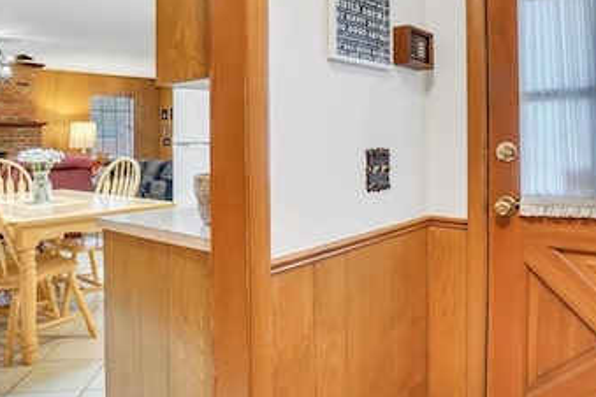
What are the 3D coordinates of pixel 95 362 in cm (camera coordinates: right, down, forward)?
(-107, 86, 278)

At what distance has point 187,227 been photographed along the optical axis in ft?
4.85

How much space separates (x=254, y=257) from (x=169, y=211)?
0.79m

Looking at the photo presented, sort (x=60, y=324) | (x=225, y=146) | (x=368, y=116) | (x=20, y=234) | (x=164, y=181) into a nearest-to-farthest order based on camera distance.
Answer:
(x=225, y=146) → (x=368, y=116) → (x=20, y=234) → (x=60, y=324) → (x=164, y=181)

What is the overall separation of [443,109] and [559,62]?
410 mm

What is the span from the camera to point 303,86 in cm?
125

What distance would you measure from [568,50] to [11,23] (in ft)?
19.1

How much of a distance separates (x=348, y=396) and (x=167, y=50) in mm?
1141

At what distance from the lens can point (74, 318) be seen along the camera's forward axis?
3.36 m

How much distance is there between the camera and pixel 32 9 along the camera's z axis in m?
4.86

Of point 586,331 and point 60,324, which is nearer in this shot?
point 586,331

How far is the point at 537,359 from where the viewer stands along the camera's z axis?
5.40 feet

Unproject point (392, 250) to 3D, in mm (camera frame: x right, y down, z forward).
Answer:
(322, 168, 1646)

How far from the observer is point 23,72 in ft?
27.7

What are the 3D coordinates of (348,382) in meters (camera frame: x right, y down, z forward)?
(0.15, 0.53, 1.48)

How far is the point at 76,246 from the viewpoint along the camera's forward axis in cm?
363

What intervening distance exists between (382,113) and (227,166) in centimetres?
61

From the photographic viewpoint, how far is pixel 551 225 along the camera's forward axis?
5.16 feet

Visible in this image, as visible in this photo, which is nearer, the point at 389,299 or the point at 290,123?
the point at 290,123

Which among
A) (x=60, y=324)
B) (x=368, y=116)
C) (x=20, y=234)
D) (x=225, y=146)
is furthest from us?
(x=60, y=324)

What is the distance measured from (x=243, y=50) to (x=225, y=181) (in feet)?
1.02

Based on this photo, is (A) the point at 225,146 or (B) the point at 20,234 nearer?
(A) the point at 225,146

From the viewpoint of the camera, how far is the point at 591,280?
4.98 ft
